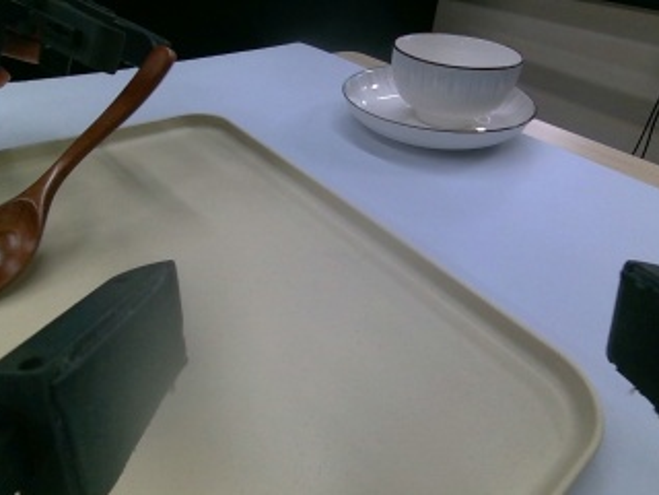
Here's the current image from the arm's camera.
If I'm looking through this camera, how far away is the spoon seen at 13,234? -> ~24.4 centimeters
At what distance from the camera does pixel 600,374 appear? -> ~20.4 centimeters
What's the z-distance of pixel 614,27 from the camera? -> ~119.7 centimeters
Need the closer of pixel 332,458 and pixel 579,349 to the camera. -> pixel 332,458
